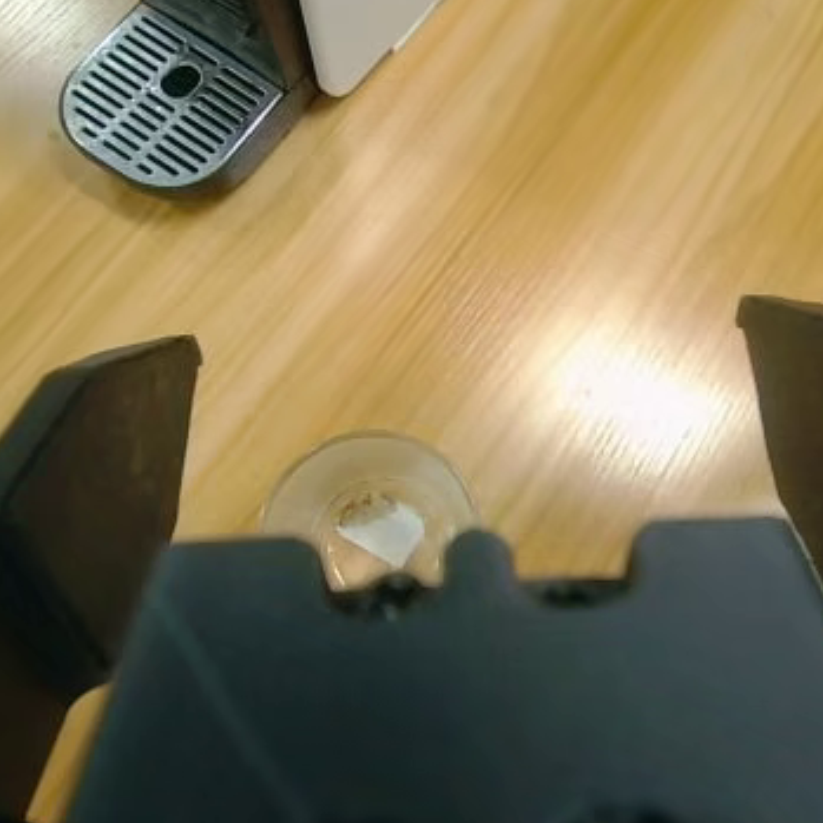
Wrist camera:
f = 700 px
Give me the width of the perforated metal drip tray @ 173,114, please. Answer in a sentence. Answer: The perforated metal drip tray @ 173,114 is approximately 8.9 centimetres in width.
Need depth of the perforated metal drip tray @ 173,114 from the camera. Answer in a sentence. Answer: Measured from the camera, the perforated metal drip tray @ 173,114 is 31.4 centimetres away.
